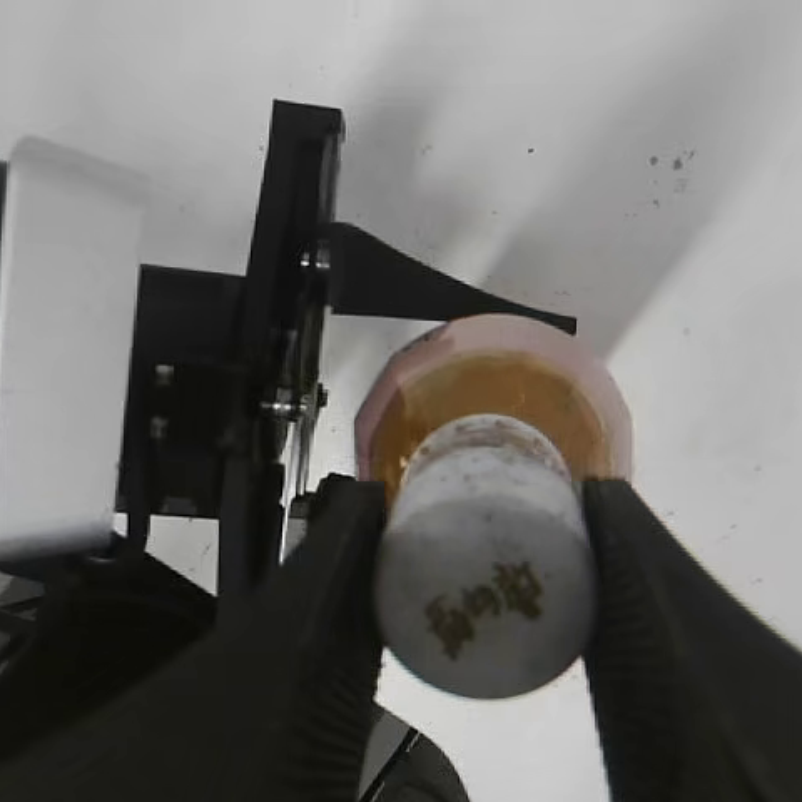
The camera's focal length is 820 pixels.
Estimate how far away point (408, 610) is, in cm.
10.3
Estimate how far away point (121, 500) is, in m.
0.202
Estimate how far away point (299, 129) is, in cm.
22.2
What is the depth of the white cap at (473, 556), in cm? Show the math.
True span: about 2.6 cm
Edge pixels: (380, 556), (590, 556)
Apparent span = 590 - 380 = 210 px
Distance = focal length * true span / apparent span = 820 * 2.6 / 210 = 10.2 cm
